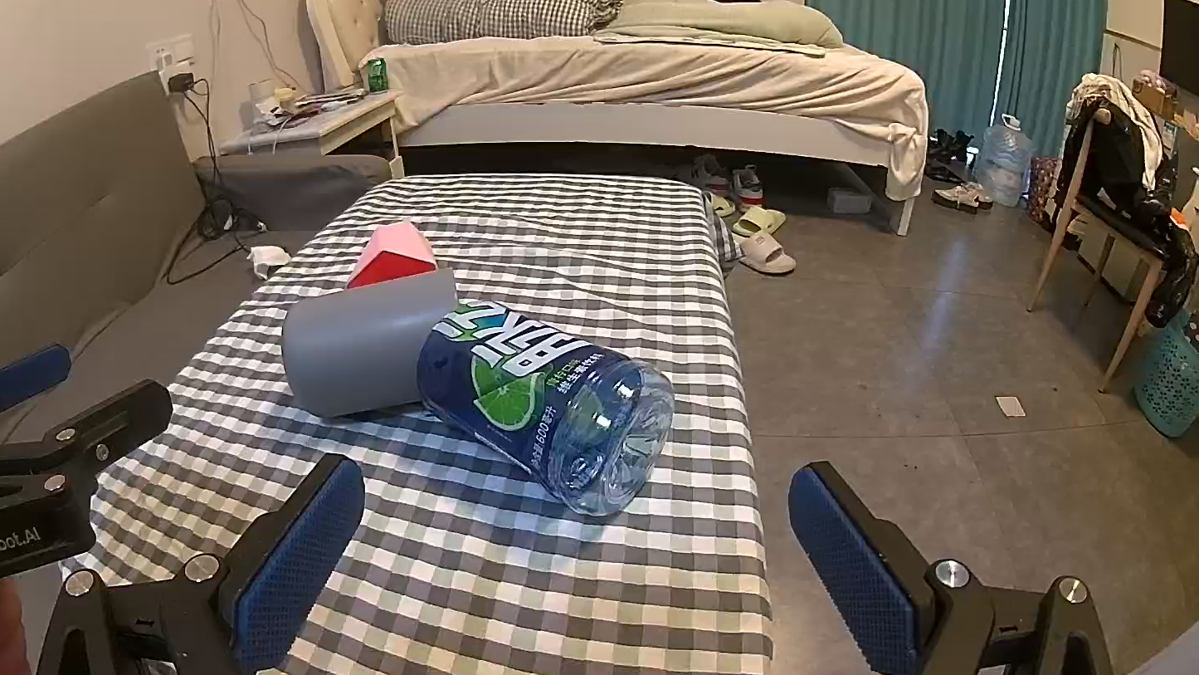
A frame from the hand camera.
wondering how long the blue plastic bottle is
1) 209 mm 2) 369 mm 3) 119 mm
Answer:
3)
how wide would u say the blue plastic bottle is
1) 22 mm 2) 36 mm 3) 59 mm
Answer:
3)
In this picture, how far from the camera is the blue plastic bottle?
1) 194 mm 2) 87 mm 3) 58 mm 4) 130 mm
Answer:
1)
